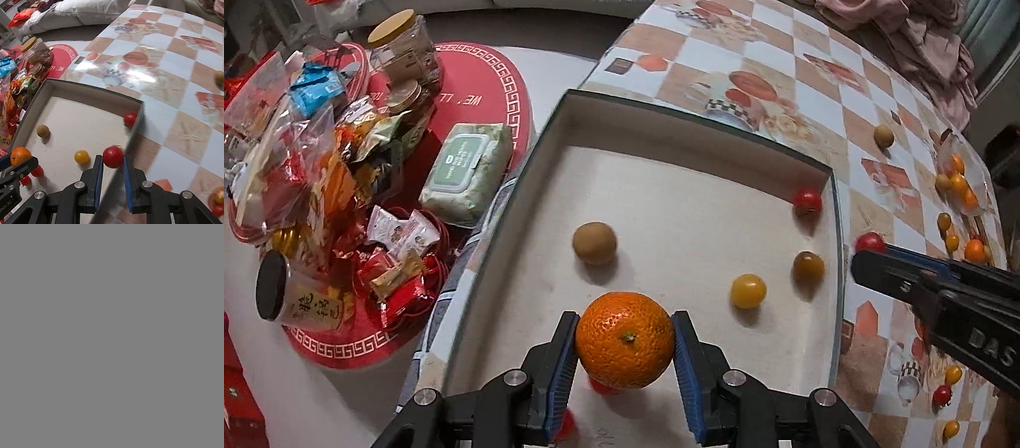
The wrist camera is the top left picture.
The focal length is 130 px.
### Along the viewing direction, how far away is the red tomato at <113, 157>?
11.3 centimetres

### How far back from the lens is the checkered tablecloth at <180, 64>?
21.5 centimetres

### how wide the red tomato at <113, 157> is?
1.9 centimetres

